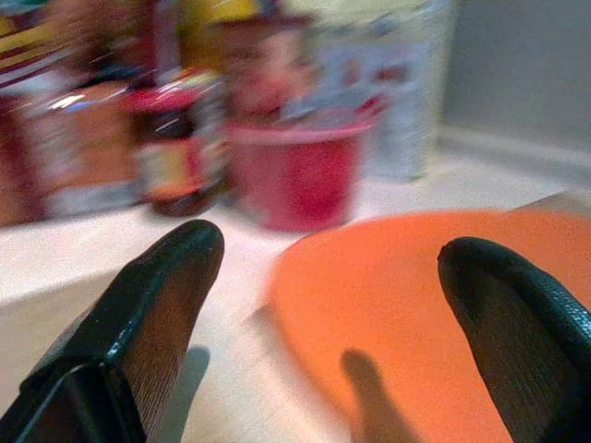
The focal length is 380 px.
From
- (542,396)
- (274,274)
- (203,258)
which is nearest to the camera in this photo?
(542,396)

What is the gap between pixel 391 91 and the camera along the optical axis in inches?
14.41

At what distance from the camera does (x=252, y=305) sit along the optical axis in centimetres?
22.0

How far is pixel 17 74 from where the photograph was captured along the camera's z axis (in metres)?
0.283

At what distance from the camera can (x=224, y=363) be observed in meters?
0.180

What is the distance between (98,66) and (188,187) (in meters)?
0.123

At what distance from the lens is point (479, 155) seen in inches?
17.59

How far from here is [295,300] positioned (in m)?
0.199

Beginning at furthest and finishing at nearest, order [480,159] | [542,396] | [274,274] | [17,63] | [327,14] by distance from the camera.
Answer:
[480,159] → [327,14] → [17,63] → [274,274] → [542,396]

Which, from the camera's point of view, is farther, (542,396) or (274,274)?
(274,274)

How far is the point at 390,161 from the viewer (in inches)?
15.90

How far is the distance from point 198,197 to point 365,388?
23.3 centimetres

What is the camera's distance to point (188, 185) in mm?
323

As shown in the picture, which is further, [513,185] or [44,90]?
[513,185]

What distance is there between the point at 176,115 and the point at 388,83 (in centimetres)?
20.0

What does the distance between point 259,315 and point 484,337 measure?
14.6 cm

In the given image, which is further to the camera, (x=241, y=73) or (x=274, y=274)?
(x=241, y=73)

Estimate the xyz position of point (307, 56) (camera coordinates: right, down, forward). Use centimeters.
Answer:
(0.5, -12.9, 29.6)

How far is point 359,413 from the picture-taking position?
0.141 meters

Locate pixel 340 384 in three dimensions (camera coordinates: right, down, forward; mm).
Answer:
(16, 67, 154)

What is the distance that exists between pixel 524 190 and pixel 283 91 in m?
0.266

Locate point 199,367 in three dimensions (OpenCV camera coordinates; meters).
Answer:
(-0.047, 0.070, 0.178)
